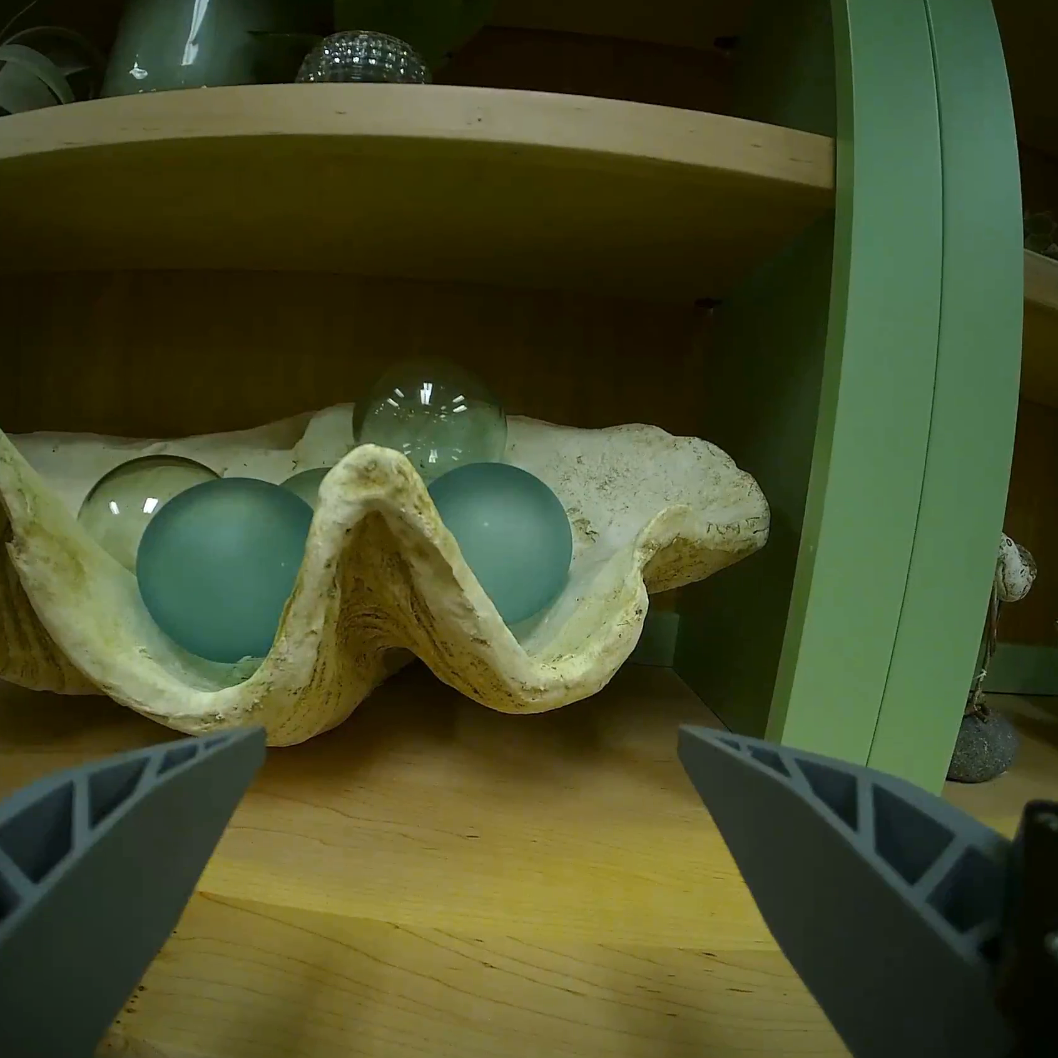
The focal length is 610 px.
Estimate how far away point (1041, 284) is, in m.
0.266
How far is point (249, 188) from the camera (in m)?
0.357
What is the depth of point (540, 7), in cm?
47.3
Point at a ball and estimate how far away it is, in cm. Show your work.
Position in the image: (224, 549)
Edge pixels: (188, 650), (245, 478)
Apparent span = sqrt((245 - 188)^2 + (650 - 478)^2) = 181 px
True span ≈ 8.4 cm
Depth = focal length * true span / apparent span = 610 * 8.4 / 181 = 28.3 cm
